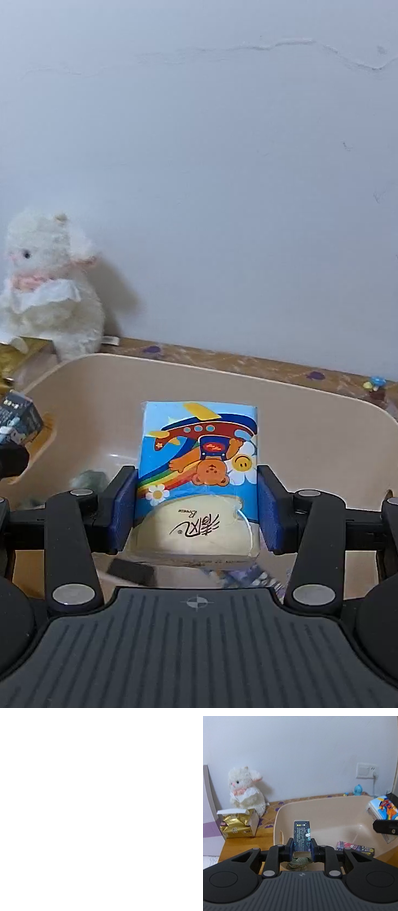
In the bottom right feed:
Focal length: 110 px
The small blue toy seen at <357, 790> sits 527 mm from the camera.
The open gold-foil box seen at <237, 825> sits 351 mm from the camera.
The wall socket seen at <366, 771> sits 544 mm from the camera.
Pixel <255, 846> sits 338 mm from the camera.
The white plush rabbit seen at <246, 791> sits 396 mm from the camera.
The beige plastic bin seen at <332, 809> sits 330 mm from the camera.
